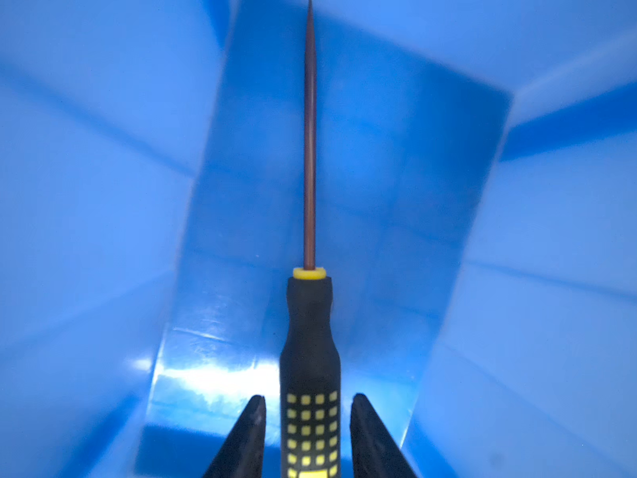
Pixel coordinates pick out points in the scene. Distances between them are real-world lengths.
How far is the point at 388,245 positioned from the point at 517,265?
0.159ft

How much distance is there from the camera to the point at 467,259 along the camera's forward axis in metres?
0.129

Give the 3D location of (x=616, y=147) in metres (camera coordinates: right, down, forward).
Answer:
(0.089, -0.025, 0.086)

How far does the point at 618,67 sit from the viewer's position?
90 millimetres

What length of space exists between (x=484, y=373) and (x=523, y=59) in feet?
0.371

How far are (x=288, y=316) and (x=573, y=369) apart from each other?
0.323ft

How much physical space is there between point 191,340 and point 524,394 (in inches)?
5.08

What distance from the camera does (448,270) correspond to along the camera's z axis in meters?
0.131

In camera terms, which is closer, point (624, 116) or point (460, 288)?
point (624, 116)

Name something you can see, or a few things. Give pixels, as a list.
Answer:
- bin (59, 207)

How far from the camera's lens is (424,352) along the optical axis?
13.4 centimetres

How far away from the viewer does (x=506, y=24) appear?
0.096 meters

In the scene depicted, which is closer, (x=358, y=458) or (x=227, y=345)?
(x=358, y=458)

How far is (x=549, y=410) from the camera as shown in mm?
83

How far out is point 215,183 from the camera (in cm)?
11.1

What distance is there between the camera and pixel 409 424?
0.446 ft

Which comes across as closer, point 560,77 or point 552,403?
point 552,403

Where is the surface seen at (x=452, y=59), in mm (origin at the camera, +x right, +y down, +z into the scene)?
(55, -69, 117)
